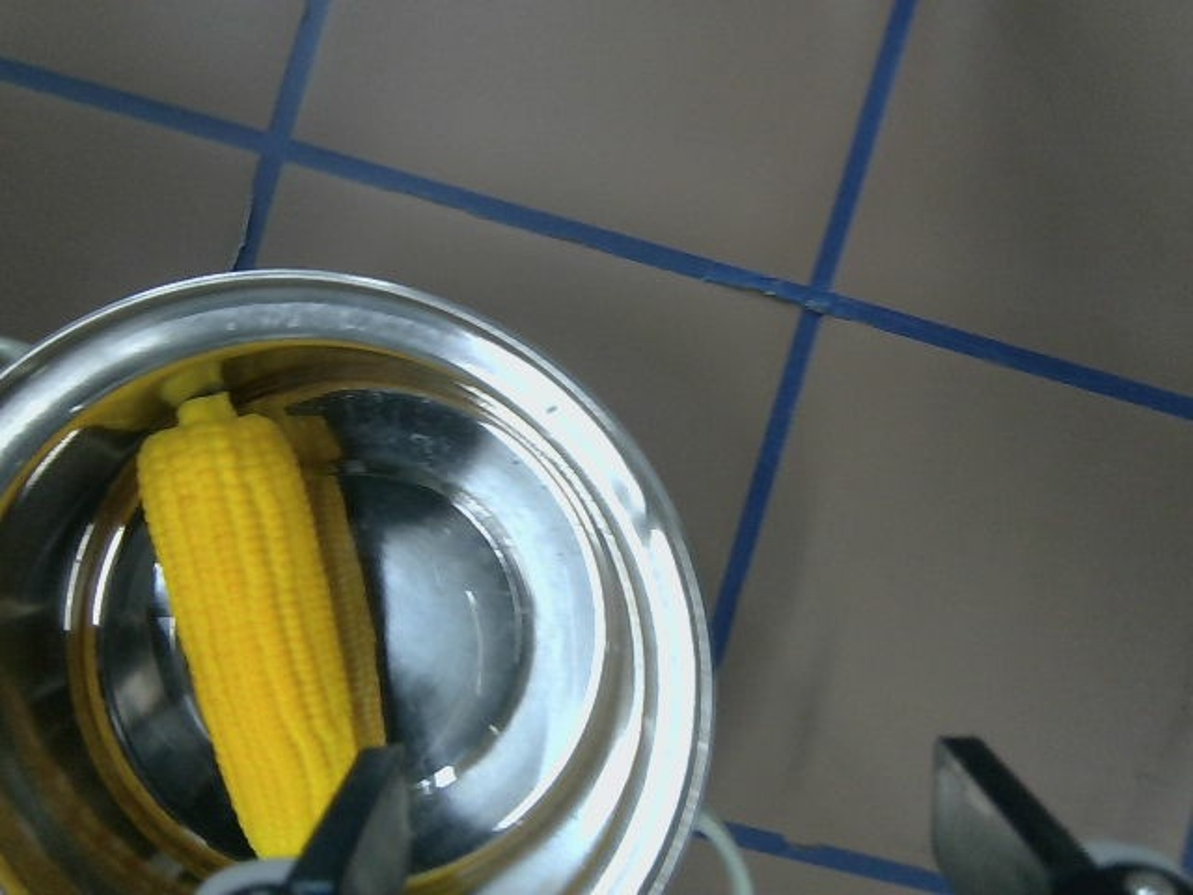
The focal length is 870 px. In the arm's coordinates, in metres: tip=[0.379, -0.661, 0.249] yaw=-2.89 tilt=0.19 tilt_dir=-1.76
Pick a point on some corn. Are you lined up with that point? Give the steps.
Corn: pixel (230, 521)
Spot straight below the gripper: (597, 624)
Gap right in the image ≈ -0.127 m
Gap up in the image ≈ 0.044 m
Image right, in the arm's axes = (cos(yaw), sin(yaw)) = (cos(-2.89), sin(-2.89)) = (-0.969, -0.249)
Image up, in the arm's axes = (-sin(yaw), cos(yaw)) = (0.249, -0.969)
Move = gap right × image right + gap up × image up = -0.127 × (-0.969, -0.249) + 0.044 × (0.249, -0.969) = (0.134, -0.011) m
New position = tip + move = (0.379, -0.661) + (0.134, -0.011) = (0.513, -0.672) m
Distance to move = √(0.134² + (-0.011)²) = 0.134 m
Lined up (within 0.02 m)? 0.134 ≥ 0.02, so no
